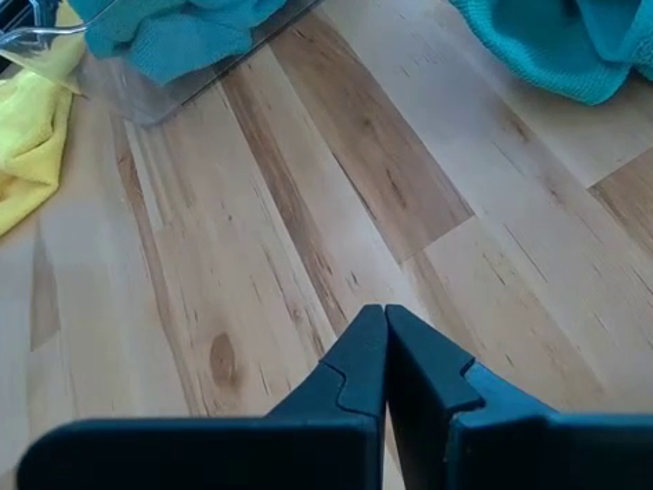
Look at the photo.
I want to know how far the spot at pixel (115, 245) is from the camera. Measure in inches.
It's 12.7 inches away.

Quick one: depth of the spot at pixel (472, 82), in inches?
Somewhere near 9.2 inches.

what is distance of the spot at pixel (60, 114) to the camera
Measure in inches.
15.5 inches, roughly.

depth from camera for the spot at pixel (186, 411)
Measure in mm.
Around 250 millimetres.

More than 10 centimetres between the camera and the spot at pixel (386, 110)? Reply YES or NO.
YES

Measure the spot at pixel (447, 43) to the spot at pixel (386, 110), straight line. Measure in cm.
Looks like 5.0 centimetres.

